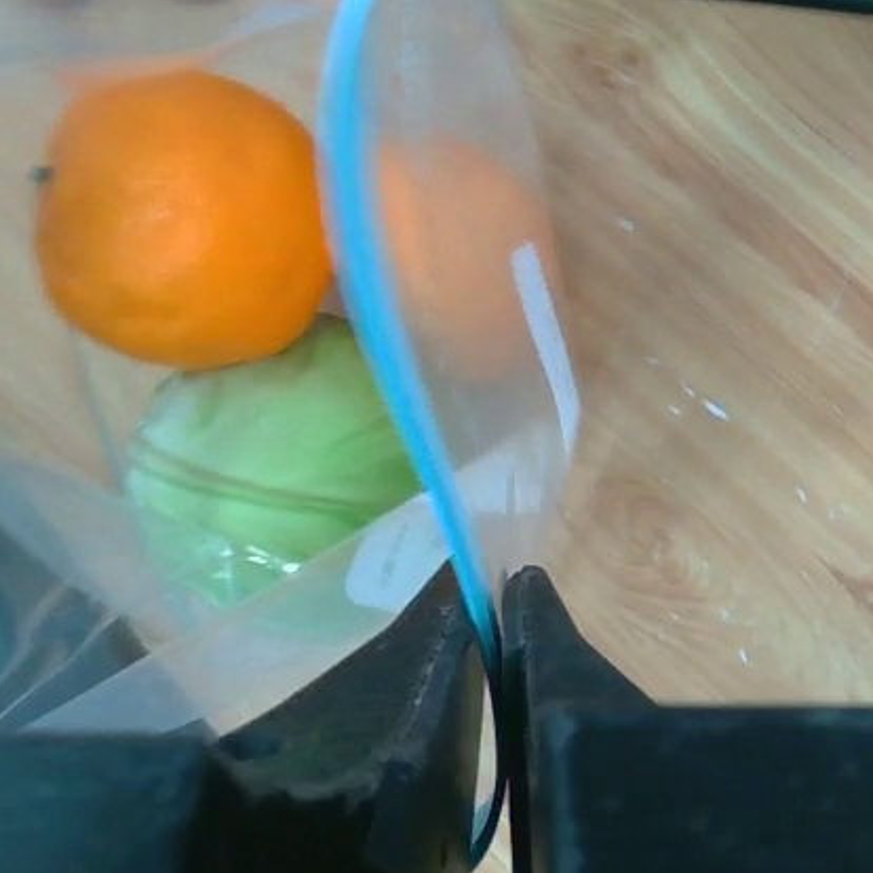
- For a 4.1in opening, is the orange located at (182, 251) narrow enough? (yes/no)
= yes
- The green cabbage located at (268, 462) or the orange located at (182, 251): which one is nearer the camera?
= orange
